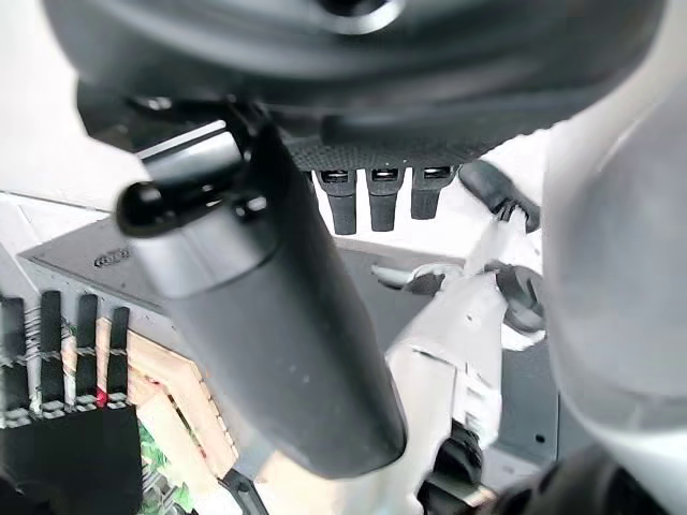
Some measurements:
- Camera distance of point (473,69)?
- roughly 4.2cm
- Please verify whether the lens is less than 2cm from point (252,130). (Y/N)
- N
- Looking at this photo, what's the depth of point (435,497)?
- roughly 18.2cm
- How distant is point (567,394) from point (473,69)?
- roughly 12.6cm
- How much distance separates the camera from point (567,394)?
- roughly 12.0cm
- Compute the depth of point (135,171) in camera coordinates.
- roughly 103.3cm
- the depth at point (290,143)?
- roughly 6.7cm
